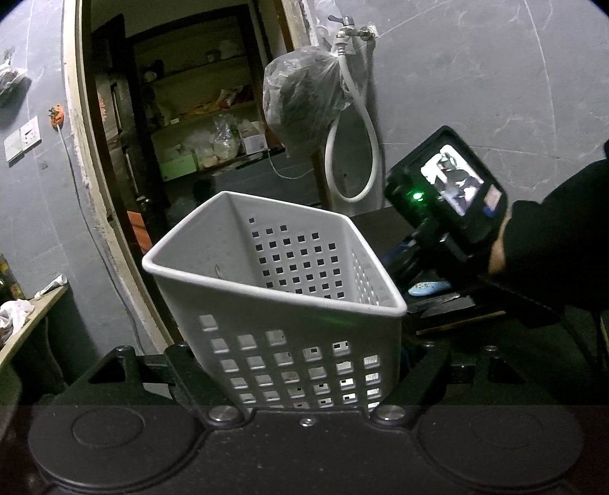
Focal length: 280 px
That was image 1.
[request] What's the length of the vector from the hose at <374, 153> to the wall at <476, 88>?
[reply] About 0.389 m
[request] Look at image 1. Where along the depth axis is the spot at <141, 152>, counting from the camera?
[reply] About 1.282 m
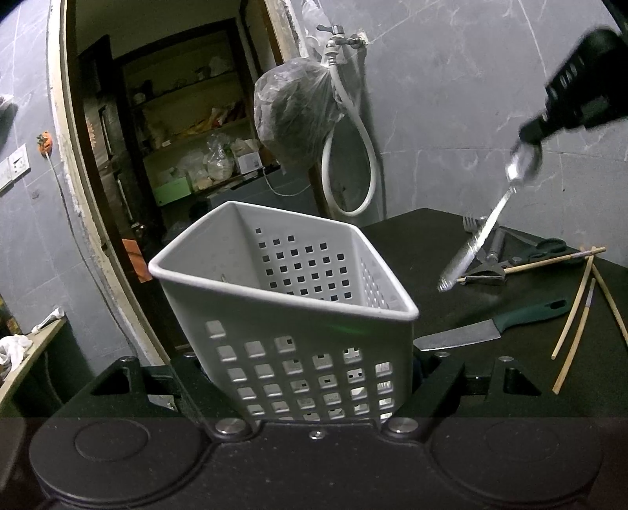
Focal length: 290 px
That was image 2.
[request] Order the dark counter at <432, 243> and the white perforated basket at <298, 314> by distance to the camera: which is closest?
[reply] The white perforated basket
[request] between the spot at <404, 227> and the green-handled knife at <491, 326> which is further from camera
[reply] The spot at <404, 227>
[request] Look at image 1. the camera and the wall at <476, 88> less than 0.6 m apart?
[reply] Yes
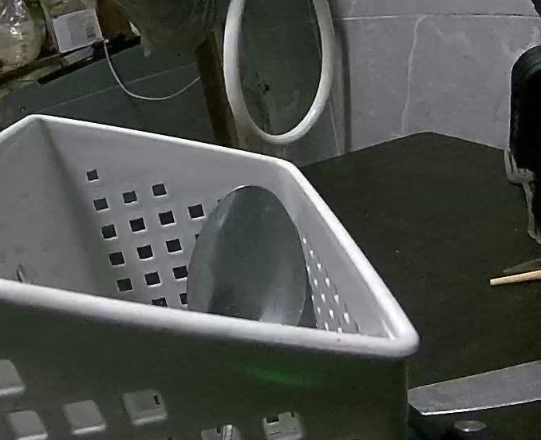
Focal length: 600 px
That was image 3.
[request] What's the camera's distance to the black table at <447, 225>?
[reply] About 0.458 m
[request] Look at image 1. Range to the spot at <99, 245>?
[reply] About 0.698 m
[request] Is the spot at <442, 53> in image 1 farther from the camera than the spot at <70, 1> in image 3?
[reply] No
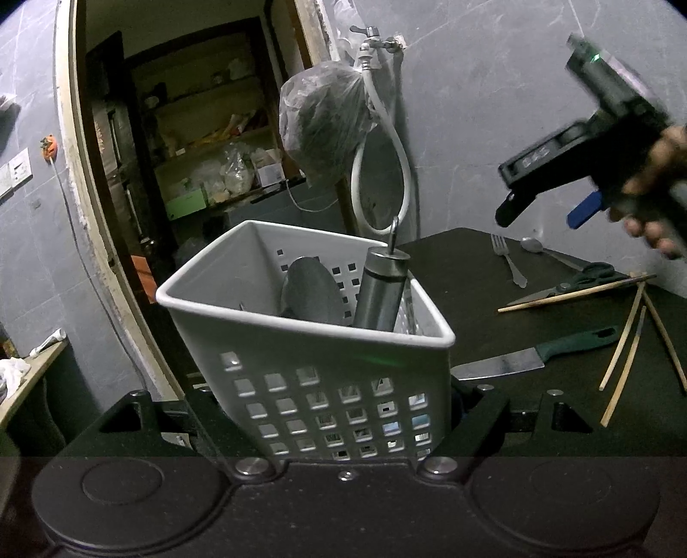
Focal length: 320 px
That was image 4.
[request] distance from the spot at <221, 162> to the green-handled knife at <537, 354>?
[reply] About 2.013 m
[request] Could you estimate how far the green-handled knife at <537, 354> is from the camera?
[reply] About 0.261 m
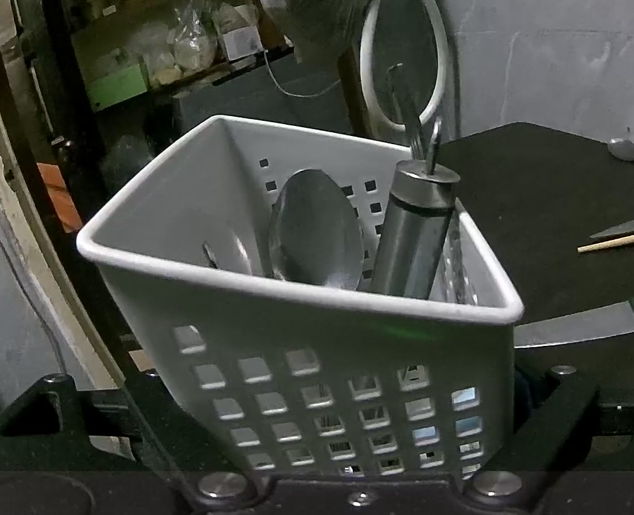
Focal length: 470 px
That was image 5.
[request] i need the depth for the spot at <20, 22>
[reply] About 1.196 m
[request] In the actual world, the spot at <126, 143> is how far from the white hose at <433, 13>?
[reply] About 1.403 m
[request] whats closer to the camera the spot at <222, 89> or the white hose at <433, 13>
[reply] The white hose at <433, 13>
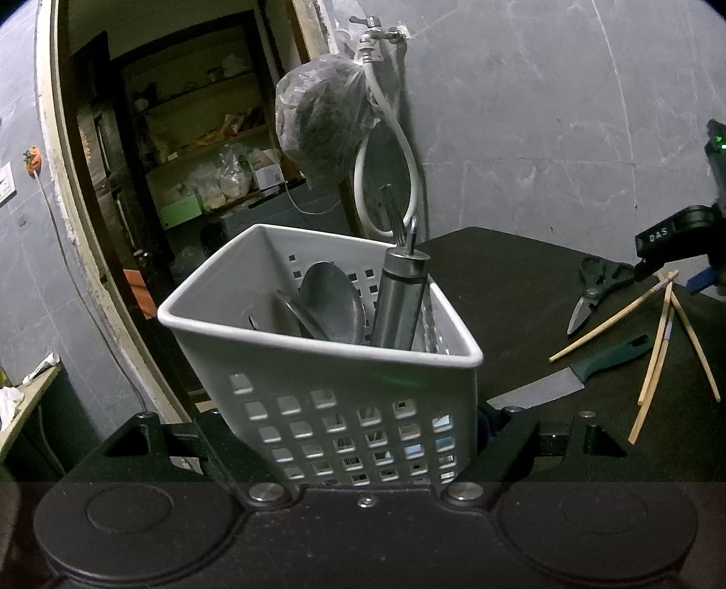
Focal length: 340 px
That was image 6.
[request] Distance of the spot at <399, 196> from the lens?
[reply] About 0.829 m
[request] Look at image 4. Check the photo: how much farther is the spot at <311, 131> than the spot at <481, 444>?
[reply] About 0.544 m
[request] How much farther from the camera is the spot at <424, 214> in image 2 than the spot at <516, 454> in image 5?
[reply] 0.561 m
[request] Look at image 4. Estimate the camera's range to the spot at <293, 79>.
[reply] About 0.588 m
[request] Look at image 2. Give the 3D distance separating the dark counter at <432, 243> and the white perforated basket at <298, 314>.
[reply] About 0.437 m
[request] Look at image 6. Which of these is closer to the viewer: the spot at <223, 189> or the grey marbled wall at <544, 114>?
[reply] The grey marbled wall at <544, 114>
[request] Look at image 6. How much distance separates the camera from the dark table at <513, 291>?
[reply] About 0.400 m
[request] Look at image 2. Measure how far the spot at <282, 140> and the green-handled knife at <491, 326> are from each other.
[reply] About 0.601 m
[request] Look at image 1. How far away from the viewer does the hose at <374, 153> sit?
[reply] About 0.747 m
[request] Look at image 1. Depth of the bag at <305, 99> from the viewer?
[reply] About 0.591 m
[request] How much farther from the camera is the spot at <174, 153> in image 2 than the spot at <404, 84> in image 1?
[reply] 1.165 m
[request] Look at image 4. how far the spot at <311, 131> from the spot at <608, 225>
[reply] About 0.578 m
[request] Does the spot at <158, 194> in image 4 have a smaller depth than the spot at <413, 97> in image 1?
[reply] No
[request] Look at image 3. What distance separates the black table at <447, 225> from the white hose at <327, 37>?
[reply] About 0.423 m
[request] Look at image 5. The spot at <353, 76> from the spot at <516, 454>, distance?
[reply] About 0.910 m
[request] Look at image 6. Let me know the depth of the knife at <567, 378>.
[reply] About 0.245 m
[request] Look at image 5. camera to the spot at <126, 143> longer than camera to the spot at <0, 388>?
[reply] Yes
